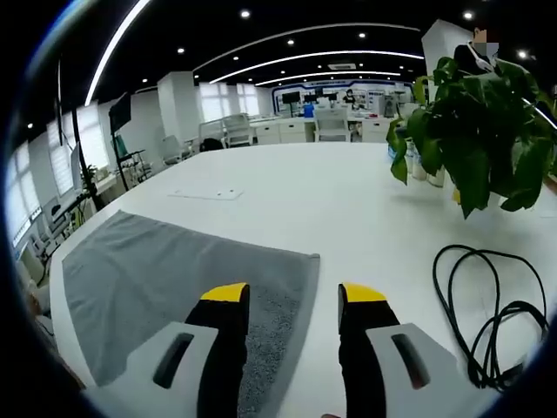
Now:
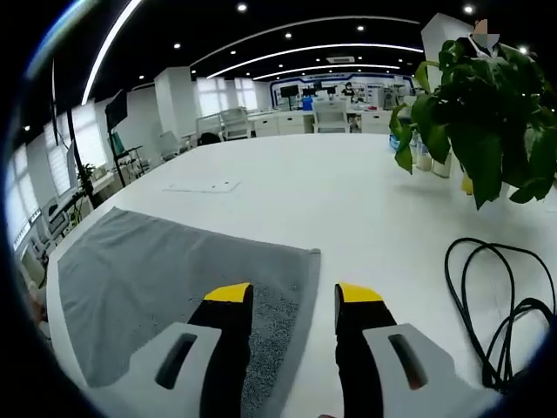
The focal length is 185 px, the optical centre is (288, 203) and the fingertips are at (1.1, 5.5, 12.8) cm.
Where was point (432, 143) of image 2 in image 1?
[425, 157]
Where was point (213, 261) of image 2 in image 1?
[222, 265]
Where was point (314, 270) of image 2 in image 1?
[314, 273]
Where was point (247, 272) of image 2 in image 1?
[253, 275]
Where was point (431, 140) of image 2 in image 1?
[424, 154]
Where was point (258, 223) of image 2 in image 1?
[263, 230]
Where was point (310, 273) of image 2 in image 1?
[310, 276]
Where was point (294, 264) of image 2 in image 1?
[296, 267]
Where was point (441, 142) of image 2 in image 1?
[433, 156]
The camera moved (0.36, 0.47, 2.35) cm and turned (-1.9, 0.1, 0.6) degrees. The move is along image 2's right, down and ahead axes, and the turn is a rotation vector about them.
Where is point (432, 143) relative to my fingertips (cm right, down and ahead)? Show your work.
Match in image 1: (425, 157)
Lens distortion: too large to triangulate
Depth by eye ≈ 19.2 cm
Right of the camera ≈ 20.4 cm
Down from the camera ≈ -8.6 cm
Offset = (right, down, depth) − fingertips = (20.4, -8.6, 19.2) − (1.1, 5.5, 12.8) = (19.3, -14.1, 6.4) cm
Is that point where the fingertips would close? no
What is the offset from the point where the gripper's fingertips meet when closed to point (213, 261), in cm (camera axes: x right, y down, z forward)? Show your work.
Match in image 1: (222, 265)
Lens distortion: small
Corrected for the turn = (222, 265) rotated by (1.9, -0.1, -0.6) degrees = (223, 259)
Shift in x = 223 − 213 = 10 px
Pixels from centre = 223 − 288 = -65 px
Depth = (focal length × move right − pixels from centre × move ahead) ÷ shift = (185 × 0.36 − (-65) × 2.35) ÷ 10 = (66.6 − (-152.75)) ÷ 10 = 219.35 ÷ 10 = 21.9 cm
Right of the camera ≈ -9.9 cm
Down from the camera ≈ 7.7 cm
Offset = (right, down, depth) − fingertips = (-9.9, 7.7, 21.9) − (1.1, 5.5, 12.8) = (-11.0, 2.2, 9.1) cm
Is that point where the fingertips would close? no
